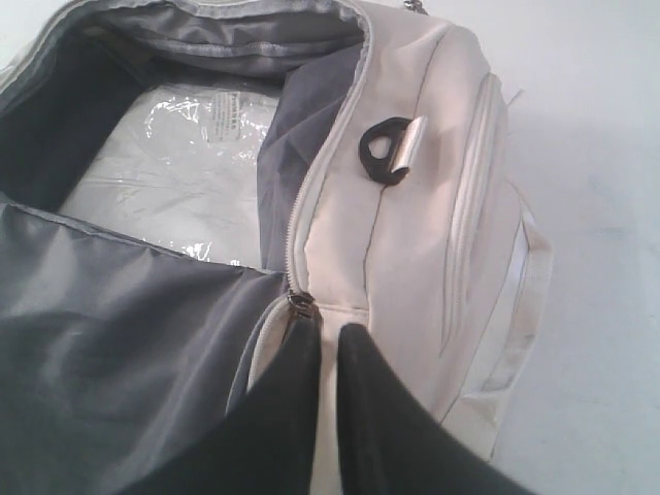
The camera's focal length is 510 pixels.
Please give distance of pixel 475,480 from pixel 498,149. (in metres) A rough figure will do. 0.24 m.
Say the depth of pixel 332,246. (in metres) A rough figure will do. 0.24 m.
Where along the depth axis is pixel 498,149, counting from the camera? (in metres) A rough figure will do. 0.28 m.
Determine the distance from pixel 551,414 to pixel 416,184. (in metres) A rough figure will do. 0.19 m.
Work out how far pixel 551,414 is from the camera's viewpoint. (in metres) A rough figure will do. 0.35 m.
I want to know how far pixel 332,246 is from pixel 617,118. (in metres) A rough figure will do. 0.36 m.
